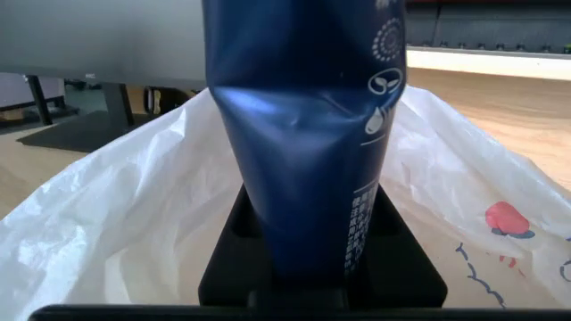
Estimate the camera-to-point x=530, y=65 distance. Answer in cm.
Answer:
20.2 cm
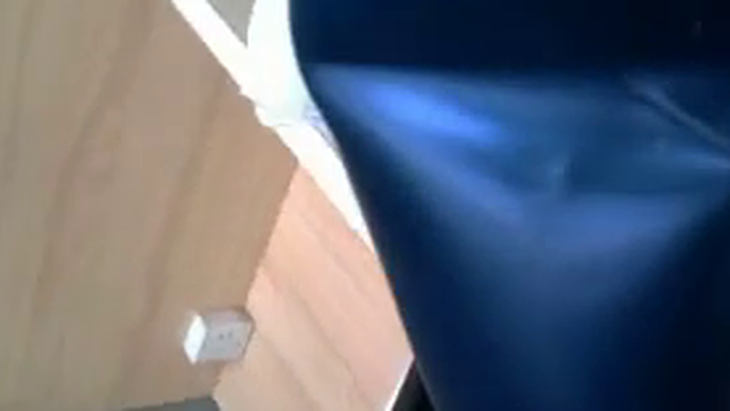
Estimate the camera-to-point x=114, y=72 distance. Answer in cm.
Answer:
114.2 cm
